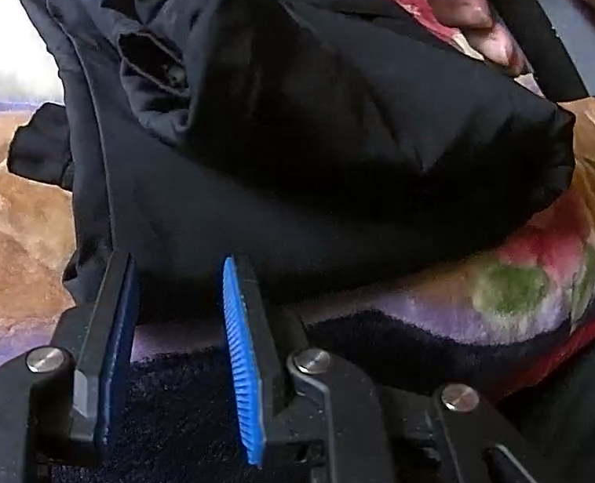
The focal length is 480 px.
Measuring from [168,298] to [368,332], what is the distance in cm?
8.0

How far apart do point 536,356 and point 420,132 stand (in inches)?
6.18

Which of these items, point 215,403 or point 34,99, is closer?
point 215,403

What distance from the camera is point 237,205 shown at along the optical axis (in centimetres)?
16.2

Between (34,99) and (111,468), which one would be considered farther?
(34,99)

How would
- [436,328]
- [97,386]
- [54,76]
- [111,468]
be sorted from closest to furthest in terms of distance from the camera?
1. [97,386]
2. [111,468]
3. [436,328]
4. [54,76]

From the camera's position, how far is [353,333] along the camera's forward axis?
18.1 centimetres

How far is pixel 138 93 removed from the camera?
164 mm

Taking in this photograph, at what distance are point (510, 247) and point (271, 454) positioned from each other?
0.701ft

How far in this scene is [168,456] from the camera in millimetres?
136

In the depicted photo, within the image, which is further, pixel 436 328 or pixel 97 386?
pixel 436 328

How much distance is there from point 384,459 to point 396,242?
131mm

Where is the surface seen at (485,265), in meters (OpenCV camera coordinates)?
(0.096, 0.015, 0.234)

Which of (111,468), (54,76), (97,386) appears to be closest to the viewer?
(97,386)

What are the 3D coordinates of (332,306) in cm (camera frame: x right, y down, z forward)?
(1.4, 2.4, 18.3)

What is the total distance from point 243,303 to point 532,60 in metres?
0.168

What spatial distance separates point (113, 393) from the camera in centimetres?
7.6

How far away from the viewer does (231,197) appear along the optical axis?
0.534 ft

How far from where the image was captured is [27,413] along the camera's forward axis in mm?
62

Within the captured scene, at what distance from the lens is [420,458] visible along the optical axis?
0.252ft

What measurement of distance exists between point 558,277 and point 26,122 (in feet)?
0.997

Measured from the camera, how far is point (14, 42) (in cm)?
24.0

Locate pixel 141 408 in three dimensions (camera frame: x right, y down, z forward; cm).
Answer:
(-4.4, 5.1, 13.5)
